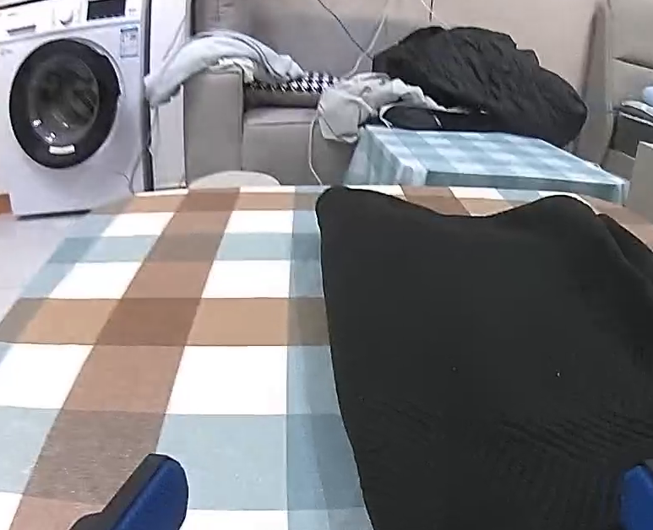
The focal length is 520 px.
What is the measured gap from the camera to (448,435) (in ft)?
0.782

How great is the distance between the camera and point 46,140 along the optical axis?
1.857 meters

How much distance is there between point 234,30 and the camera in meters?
2.026

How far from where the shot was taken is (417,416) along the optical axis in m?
0.252

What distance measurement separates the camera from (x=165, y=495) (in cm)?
10.3

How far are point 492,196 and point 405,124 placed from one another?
3.798 feet

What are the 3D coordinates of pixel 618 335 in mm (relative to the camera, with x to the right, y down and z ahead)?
(197, 46, 311)

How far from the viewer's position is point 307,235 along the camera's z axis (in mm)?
547

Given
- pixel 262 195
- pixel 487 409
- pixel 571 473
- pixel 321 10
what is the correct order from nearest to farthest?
pixel 571 473 < pixel 487 409 < pixel 262 195 < pixel 321 10

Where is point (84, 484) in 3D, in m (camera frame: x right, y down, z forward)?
(-0.131, 0.110, 0.234)

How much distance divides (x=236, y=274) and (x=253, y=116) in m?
1.577

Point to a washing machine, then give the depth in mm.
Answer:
[75, 105], 1888 mm

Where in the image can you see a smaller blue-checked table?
(485, 159)

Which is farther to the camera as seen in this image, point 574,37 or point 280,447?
point 574,37

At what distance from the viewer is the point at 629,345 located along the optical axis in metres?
0.299

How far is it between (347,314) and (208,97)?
1.659 m

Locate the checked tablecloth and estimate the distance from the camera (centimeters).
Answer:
(181,320), 38.8 centimeters

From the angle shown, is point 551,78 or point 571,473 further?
point 551,78

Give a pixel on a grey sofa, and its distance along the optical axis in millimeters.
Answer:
(282,117), 1900 millimeters

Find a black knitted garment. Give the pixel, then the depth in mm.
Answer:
(527,370), 282 mm

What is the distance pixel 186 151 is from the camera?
6.235 feet

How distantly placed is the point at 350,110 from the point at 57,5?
1272 mm
